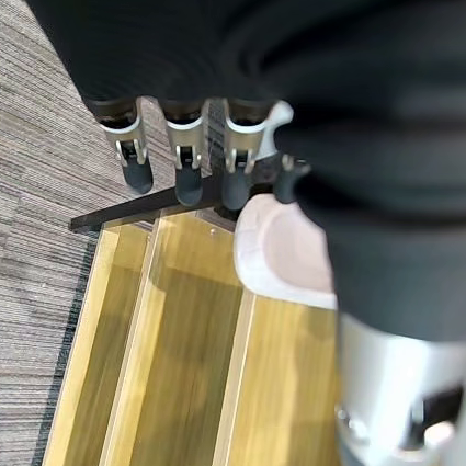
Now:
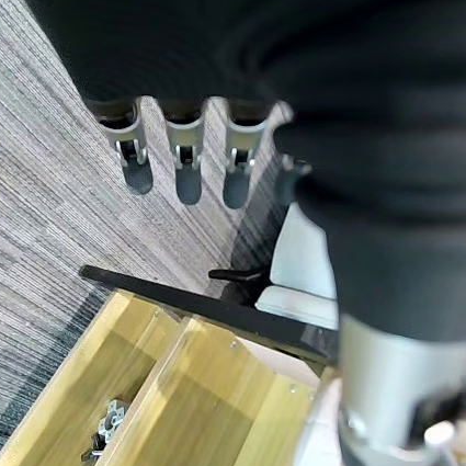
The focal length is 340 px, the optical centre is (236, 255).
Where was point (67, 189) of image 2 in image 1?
[22, 155]
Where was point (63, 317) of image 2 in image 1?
[72, 271]
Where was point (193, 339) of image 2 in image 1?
[169, 235]
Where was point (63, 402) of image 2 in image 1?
[97, 334]
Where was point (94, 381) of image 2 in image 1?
[116, 309]
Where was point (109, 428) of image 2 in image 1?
hidden
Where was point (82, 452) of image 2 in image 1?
hidden
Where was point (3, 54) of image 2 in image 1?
out of view
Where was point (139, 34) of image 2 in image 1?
on the gripper
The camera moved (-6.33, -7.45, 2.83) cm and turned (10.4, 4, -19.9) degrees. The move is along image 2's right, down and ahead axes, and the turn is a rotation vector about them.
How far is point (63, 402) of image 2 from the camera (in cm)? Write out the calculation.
Match in image 1: (97, 334)
Lens distortion: small
With the camera's turn undone = (97, 334) rotated by (-10.4, -4, 19.9) degrees = (30, 343)
Parallax in y = 343 - 402 = -59 px
Pixels from centre = 343 - 255 = 88 px
Depth = (focal length * move down - pixels from centre * move ahead) / parallax = (340 * (-7.45) - 88 * 2.83) / (-59) = (-2533 - 249.04) / (-59) = -2782.04 / (-59) = 47.2 cm
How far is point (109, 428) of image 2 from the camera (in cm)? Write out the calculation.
Match in image 1: hidden, so can't triangulate
Depth by eye ≈ 47.6 cm
